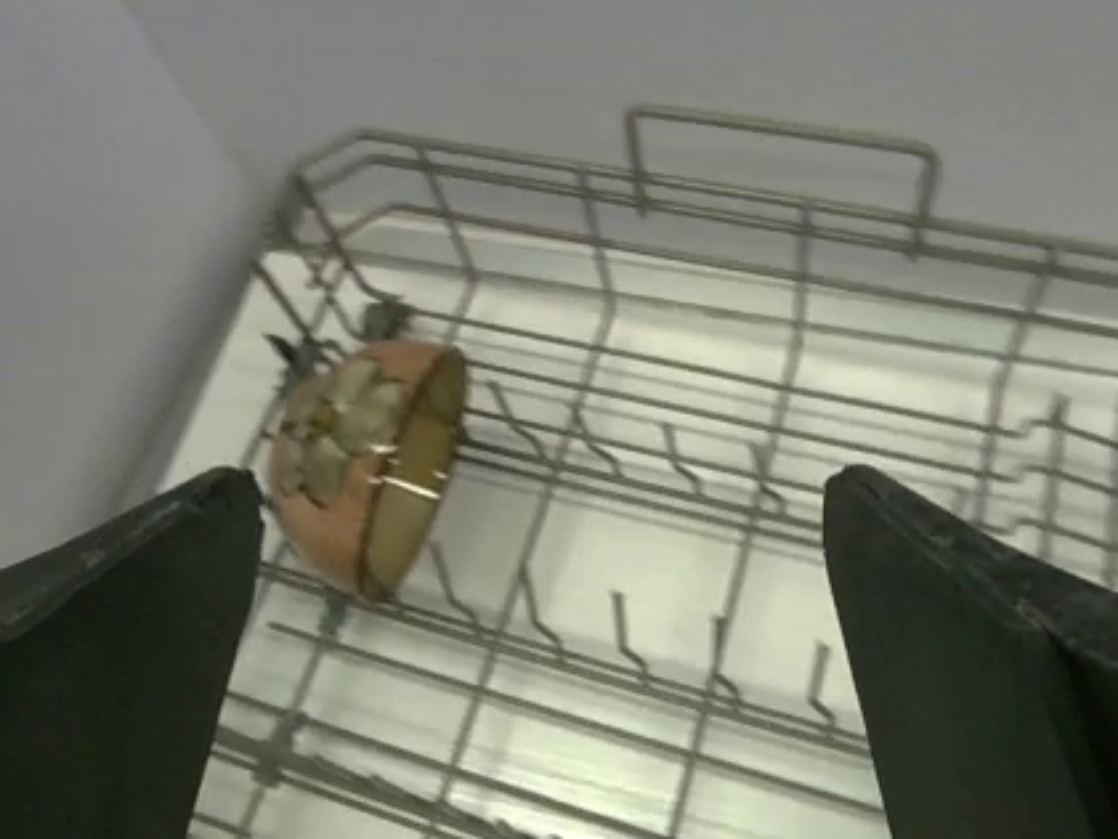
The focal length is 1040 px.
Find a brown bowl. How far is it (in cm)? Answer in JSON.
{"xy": [365, 447], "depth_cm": 44.8}
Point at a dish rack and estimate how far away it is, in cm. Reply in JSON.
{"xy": [572, 765], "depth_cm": 49.9}
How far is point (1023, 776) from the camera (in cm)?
8.2
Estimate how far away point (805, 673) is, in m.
0.502
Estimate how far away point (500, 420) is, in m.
0.588
